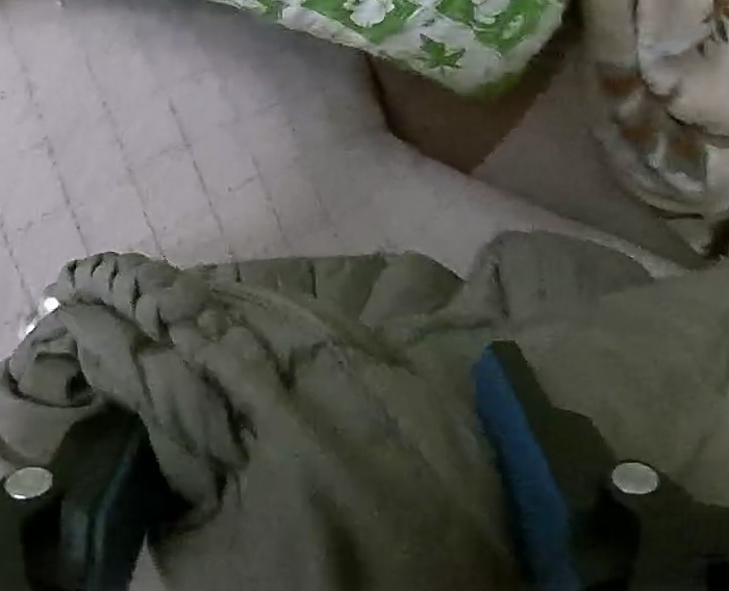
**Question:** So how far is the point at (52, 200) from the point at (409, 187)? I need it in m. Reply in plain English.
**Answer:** Roughly 0.218 metres in a straight line.

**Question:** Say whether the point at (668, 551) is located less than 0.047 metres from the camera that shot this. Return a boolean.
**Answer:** false

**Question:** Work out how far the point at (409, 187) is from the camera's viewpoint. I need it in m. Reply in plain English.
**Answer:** It's roughly 0.400 metres from the lens.

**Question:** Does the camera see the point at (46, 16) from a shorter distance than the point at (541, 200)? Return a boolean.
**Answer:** true

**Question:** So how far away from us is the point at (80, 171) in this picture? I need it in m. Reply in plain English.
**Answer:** Estimated at 0.285 metres.

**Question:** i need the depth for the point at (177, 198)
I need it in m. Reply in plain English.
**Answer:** Roughly 0.308 metres from the viewpoint.

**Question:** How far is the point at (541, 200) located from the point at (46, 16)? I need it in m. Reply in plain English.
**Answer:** Roughly 0.376 metres.

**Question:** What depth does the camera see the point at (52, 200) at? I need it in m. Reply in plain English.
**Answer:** Depth: 0.275 metres.

